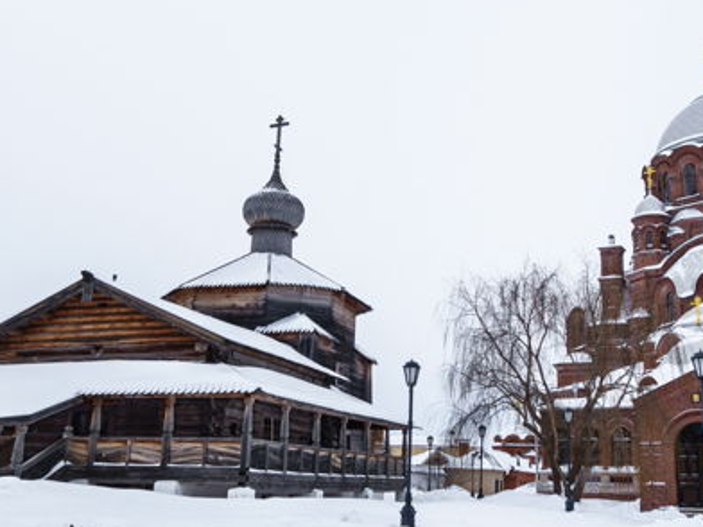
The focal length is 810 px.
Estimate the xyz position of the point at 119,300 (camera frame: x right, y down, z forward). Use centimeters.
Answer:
(-627, 100, 2289)

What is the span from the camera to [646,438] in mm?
32692

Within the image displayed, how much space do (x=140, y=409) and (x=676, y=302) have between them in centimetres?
2766

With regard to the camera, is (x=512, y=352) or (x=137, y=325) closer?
(x=137, y=325)

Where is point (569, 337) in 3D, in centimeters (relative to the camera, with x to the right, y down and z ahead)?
(775, 266, 2843)

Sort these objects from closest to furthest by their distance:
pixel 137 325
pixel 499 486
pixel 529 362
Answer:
1. pixel 137 325
2. pixel 529 362
3. pixel 499 486

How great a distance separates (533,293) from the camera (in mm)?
28051

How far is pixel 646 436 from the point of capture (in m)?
32.8

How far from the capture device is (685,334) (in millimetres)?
35378

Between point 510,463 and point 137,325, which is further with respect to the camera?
point 510,463

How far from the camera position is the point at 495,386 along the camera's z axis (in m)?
28.0

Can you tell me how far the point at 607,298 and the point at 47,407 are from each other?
60.8 feet

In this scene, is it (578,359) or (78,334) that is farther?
(578,359)

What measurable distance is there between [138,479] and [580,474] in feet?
50.4

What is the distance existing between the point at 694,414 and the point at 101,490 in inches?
947

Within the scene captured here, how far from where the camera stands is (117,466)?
66.8 feet

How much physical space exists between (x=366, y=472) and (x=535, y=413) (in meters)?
6.18

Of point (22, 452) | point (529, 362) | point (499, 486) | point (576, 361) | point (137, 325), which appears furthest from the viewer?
point (499, 486)

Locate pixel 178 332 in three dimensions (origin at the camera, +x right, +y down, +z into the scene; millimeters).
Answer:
(-4671, 1876, 22754)

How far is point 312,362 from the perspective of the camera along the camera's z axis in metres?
29.0

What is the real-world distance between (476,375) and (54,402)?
1396 centimetres

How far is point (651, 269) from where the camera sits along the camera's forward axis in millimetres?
43548

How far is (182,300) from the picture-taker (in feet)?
109
